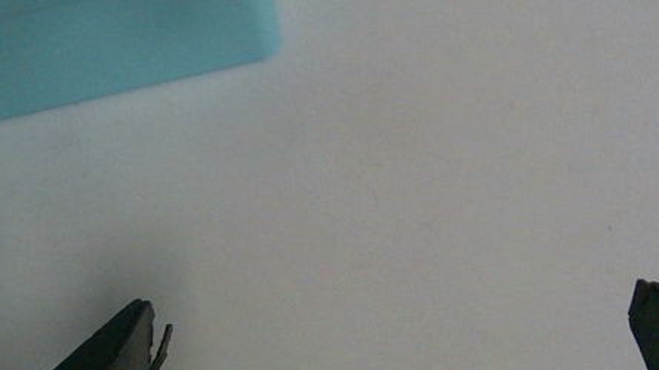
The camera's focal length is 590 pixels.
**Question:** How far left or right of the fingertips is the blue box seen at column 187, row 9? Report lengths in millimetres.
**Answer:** For the blue box seen at column 187, row 9: 76 millimetres left.

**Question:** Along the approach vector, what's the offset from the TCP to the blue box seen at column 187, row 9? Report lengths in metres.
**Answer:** Around 0.221 metres to go.

